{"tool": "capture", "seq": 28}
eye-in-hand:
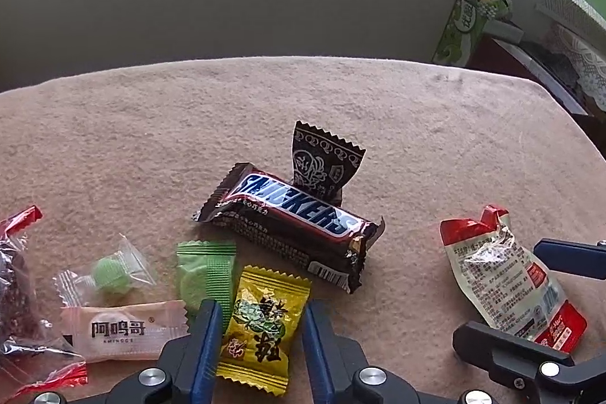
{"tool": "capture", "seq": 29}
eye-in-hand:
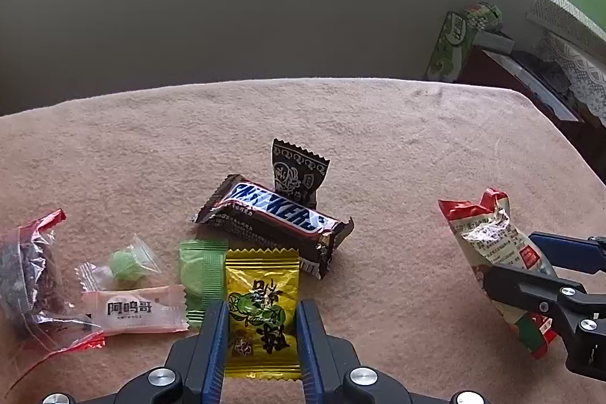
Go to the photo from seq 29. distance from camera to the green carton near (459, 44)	73.6 cm
